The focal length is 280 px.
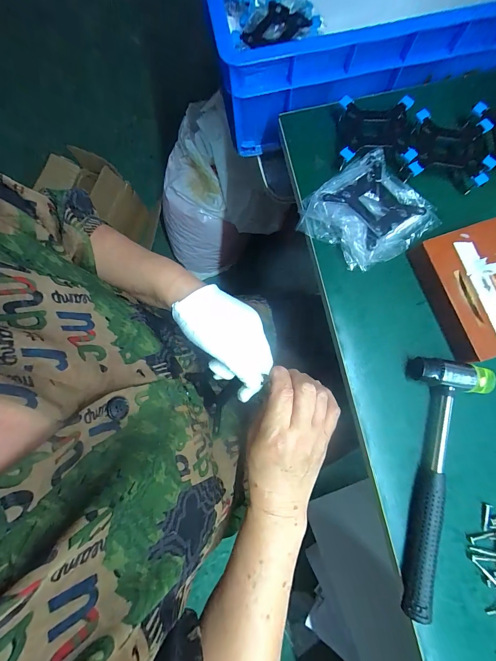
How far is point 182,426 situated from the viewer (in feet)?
0.796

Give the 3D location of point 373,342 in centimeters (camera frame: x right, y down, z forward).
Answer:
(14.3, 1.3, 31.7)

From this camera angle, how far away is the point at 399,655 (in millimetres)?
546

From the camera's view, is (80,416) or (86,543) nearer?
(86,543)

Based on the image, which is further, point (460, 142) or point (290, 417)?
point (460, 142)

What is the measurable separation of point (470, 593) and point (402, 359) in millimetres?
232

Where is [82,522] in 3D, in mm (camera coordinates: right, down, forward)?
(-86, 101, 146)

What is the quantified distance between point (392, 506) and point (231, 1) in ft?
2.230

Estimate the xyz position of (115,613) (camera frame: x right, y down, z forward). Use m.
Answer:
(-0.072, 0.155, 0.152)

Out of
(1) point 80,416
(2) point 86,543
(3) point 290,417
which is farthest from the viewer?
(3) point 290,417

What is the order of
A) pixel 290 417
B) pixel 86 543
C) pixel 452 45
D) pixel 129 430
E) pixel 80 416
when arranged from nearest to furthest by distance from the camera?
pixel 86 543 → pixel 80 416 → pixel 129 430 → pixel 290 417 → pixel 452 45

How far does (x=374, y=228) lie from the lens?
0.317m

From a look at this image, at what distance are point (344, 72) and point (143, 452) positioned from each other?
19.18 inches

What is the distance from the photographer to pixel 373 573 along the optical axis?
0.631 m

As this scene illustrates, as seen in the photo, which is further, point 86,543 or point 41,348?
point 41,348

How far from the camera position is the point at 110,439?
195 millimetres

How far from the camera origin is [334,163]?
0.358 meters

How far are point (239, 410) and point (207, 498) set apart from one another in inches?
4.50

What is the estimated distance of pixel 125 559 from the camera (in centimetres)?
17.2

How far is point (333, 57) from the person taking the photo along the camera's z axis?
0.331m

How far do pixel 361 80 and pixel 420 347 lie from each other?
35.9cm

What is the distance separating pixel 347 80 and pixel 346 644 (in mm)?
1040

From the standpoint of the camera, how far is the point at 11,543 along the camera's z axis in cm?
12.8
